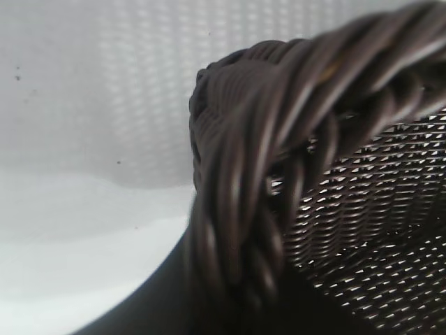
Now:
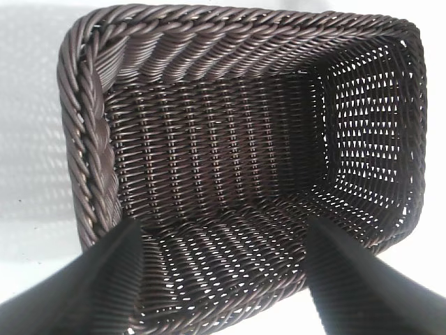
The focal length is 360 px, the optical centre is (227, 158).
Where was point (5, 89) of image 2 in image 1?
[109, 19]
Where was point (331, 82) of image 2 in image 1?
out of view
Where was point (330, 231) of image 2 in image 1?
on the gripper
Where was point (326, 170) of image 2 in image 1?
out of view
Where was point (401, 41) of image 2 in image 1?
out of view
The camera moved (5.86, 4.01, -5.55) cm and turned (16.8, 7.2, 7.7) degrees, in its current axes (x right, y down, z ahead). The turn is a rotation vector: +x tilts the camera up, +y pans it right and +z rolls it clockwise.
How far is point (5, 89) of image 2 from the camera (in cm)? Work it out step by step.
Same point in image 1: (109, 19)
Lens distortion: small
Without the rotation = (109, 19) rotated by (-16.8, -7.2, -7.7) degrees = (55, 146)
Disparity in y = 146 - 89 = 57 px
Pixels from centre = 146 - 158 = -12 px
Depth = (focal length * move down - pixels from centre * move ahead) / disparity = (360 * 4.01 - (-12) * (-5.55)) / 57 = (1443.6 - 66.6) / 57 = 1377 / 57 = 24.2 cm
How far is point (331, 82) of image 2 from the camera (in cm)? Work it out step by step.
Same point in image 1: out of view, so can't triangulate
Depth by eye ~ 32.5 cm
